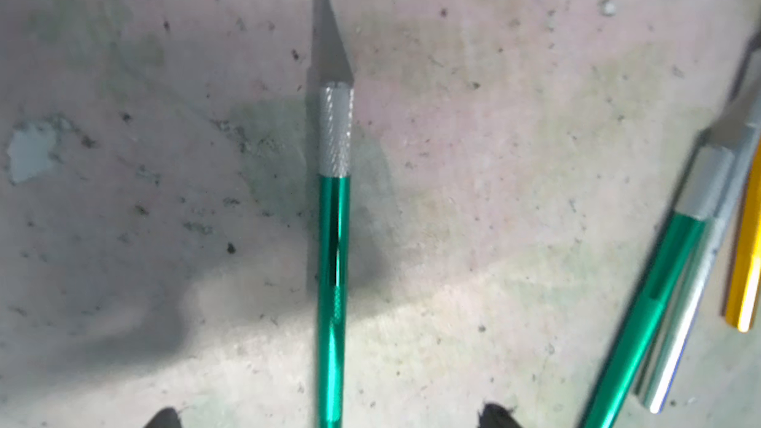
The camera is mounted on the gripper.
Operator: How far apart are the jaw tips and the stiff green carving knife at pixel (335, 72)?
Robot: about 7.3 centimetres
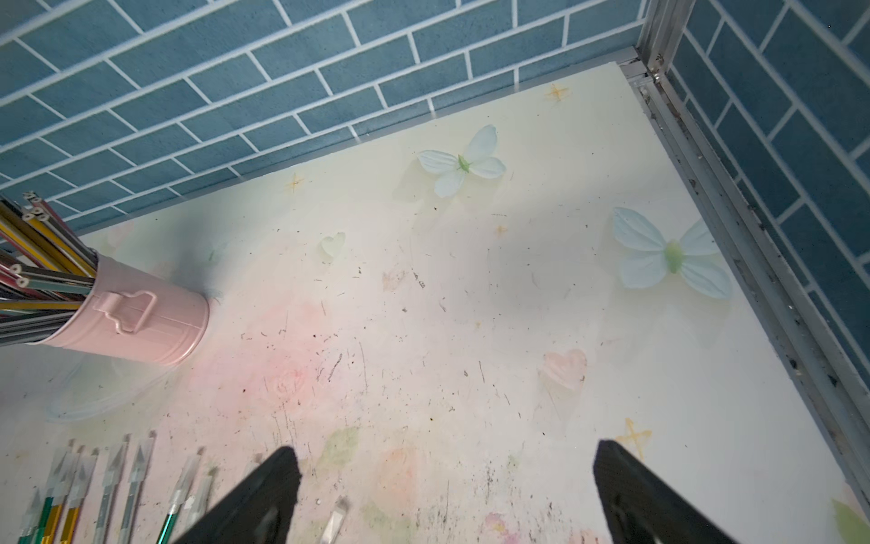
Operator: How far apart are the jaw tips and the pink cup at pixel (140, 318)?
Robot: about 38.6 centimetres
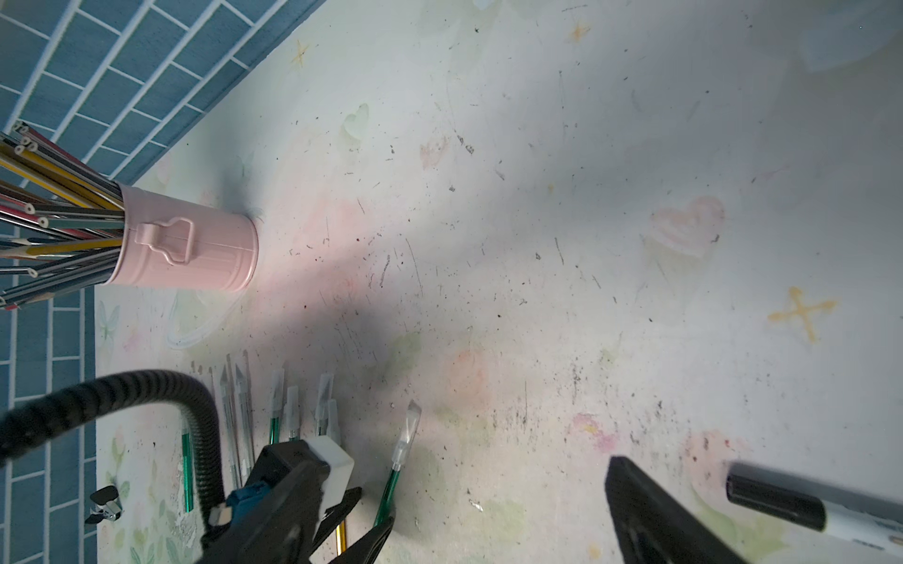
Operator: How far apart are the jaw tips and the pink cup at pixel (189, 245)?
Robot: about 36.3 centimetres
